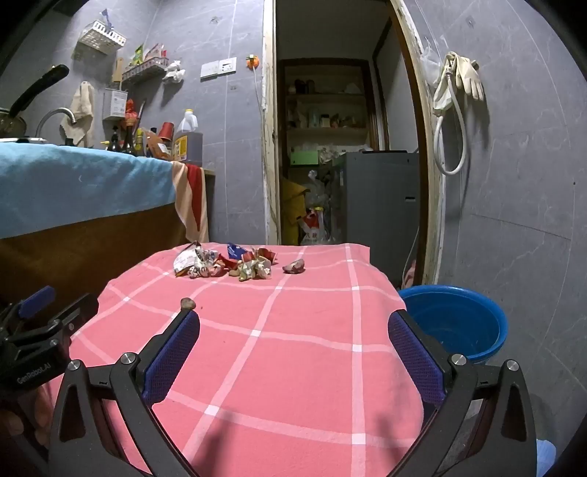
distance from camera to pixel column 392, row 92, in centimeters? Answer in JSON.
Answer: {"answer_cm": 141.2}
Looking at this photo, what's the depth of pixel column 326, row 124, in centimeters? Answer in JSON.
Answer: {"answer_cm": 195.4}
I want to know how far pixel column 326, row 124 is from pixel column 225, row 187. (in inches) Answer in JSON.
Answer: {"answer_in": 61.1}
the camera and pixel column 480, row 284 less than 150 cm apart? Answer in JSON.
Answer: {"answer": true}
